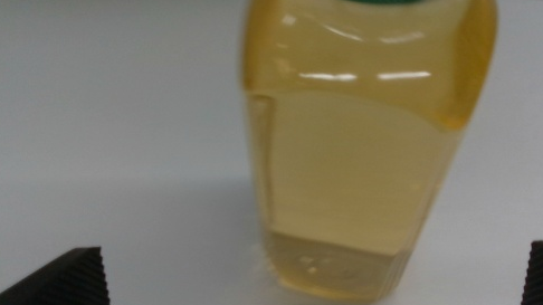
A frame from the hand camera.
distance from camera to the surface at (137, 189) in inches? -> About 9.0 inches
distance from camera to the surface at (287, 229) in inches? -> About 8.3 inches
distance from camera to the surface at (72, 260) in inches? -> About 4.3 inches
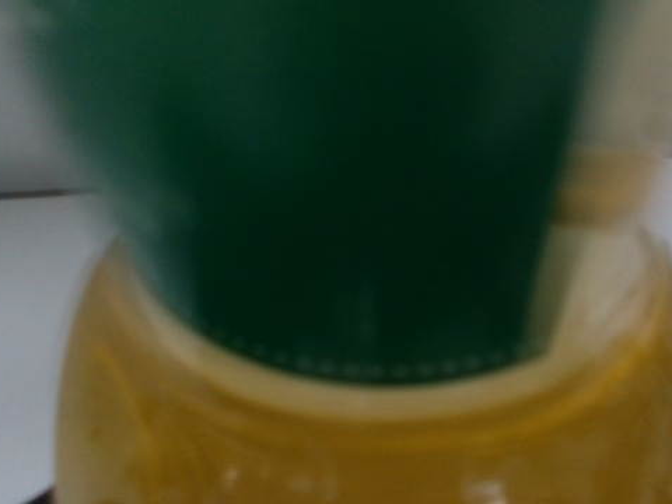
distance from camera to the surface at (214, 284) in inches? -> About 9.5 inches
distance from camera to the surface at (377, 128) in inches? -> About 9.9 inches
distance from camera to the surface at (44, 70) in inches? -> About 9.4 inches
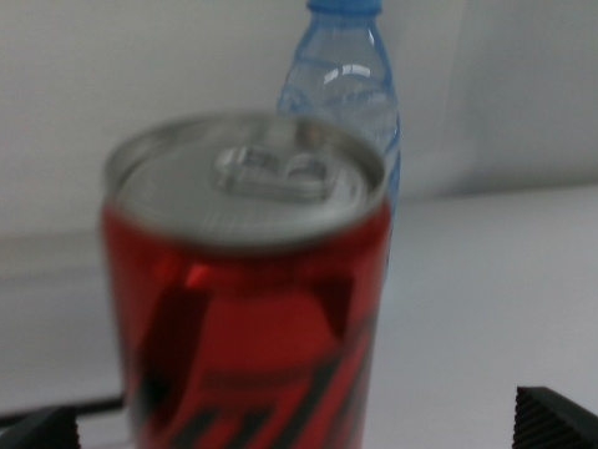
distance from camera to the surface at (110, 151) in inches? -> About 12.1 inches
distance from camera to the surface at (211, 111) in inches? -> About 12.1 inches
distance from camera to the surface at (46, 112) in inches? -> About 11.3 inches
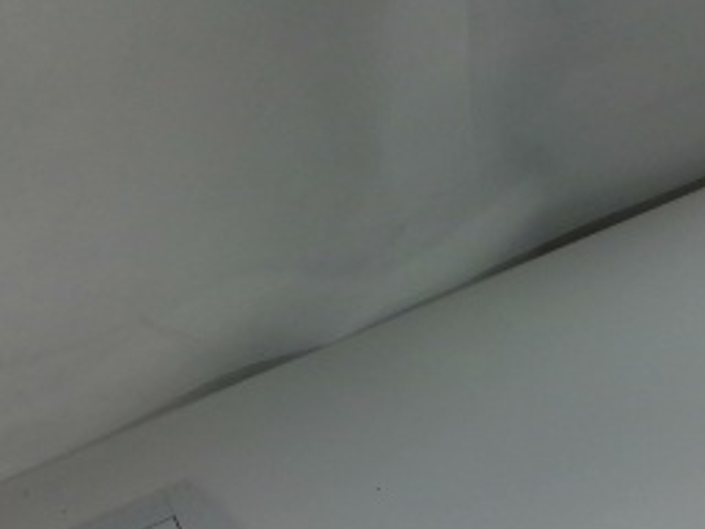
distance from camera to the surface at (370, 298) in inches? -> About 21.4 inches
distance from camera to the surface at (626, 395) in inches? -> About 19.3 inches
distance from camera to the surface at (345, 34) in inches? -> About 17.3 inches
